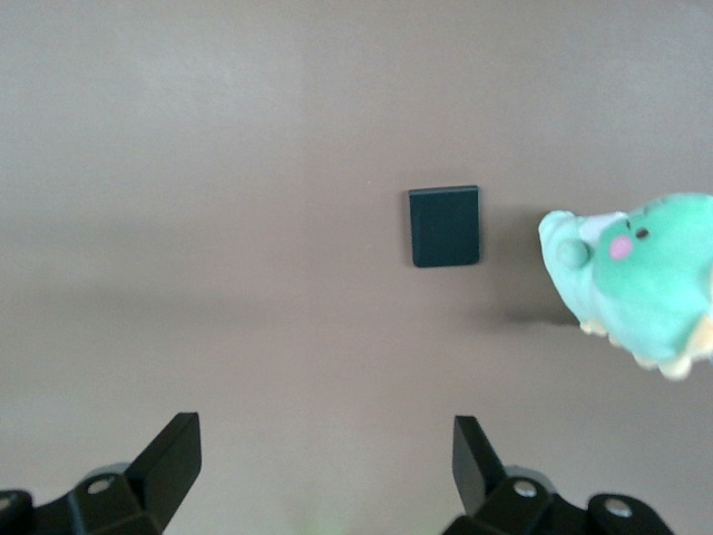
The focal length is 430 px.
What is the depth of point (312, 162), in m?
0.460
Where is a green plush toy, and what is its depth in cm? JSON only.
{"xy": [635, 278], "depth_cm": 30.3}
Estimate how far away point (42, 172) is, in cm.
49.4
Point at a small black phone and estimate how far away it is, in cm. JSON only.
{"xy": [446, 226], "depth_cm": 45.8}
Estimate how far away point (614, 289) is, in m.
0.320
